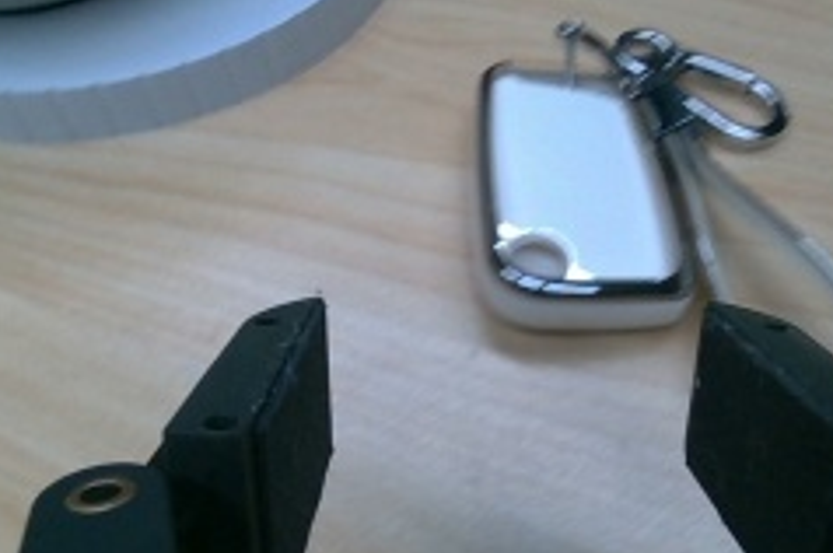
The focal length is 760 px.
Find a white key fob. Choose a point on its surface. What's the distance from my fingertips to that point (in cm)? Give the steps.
Where the fingertips would meet: pixel (510, 376), depth ≈ 11.2 cm
White key fob: pixel (582, 267), depth ≈ 14.5 cm
Ahead = object depth - fingertip depth = 14.5 - 11.2 = 3.3 cm
Right of the fingertips ≈ 1.6 cm
Down from the fingertips ≈ -1.9 cm
Straight-line distance = sqrt(ahead^2 + right^2 + down^2) = sqrt(3.3^2 + 1.6^2 + (-1.9)^2) = 4.1 cm
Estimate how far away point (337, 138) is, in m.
0.18
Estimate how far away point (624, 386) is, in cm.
14.7
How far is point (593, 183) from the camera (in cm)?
15.6
